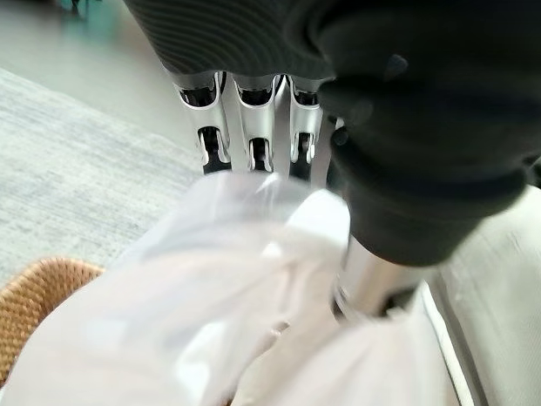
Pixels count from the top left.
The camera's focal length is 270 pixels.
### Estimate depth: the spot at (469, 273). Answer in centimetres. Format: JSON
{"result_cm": 40.0}

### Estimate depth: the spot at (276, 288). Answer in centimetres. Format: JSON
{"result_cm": 14.0}

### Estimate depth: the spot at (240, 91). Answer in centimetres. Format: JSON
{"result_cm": 12.5}

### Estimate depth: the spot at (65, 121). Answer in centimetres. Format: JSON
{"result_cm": 86.7}

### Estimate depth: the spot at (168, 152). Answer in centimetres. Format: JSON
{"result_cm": 96.4}

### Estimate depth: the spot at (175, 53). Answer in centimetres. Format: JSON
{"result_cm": 8.9}

